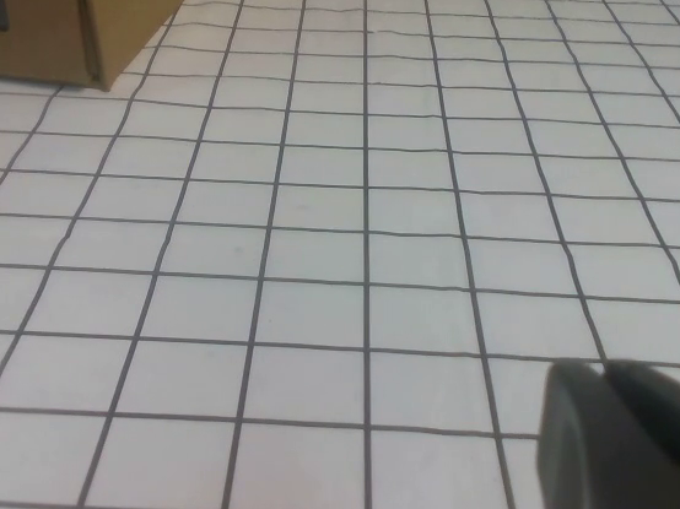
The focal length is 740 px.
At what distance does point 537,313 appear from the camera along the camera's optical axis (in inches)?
12.79

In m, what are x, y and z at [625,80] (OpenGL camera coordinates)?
(0.188, 0.115, -0.503)

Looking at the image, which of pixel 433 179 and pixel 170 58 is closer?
pixel 433 179

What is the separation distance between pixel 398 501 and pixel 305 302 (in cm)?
10.3

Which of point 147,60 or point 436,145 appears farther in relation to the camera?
point 147,60

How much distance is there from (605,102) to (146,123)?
0.284 metres

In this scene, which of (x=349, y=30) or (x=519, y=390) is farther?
(x=349, y=30)

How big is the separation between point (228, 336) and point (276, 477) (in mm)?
71

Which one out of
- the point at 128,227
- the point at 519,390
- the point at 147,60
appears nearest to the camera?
the point at 519,390

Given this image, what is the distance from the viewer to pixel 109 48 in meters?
0.460

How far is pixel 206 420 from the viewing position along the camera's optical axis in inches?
10.73

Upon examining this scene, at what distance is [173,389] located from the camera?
0.928 feet

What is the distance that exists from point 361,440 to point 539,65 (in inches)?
13.46

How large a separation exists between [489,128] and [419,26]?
0.494 feet

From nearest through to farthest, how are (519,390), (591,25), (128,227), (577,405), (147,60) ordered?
(577,405) < (519,390) < (128,227) < (147,60) < (591,25)

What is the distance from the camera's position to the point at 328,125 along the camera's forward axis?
44.4cm

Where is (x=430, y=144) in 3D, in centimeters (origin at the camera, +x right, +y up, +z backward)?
(5.2, 6.4, -43.2)

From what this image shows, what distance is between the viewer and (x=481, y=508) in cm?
25.0

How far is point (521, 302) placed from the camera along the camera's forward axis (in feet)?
1.083

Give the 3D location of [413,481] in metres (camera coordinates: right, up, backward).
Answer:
(0.025, -0.079, -0.256)

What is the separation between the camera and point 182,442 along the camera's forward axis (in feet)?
0.869

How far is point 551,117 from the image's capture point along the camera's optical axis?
0.462 m

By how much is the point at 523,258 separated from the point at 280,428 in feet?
0.493
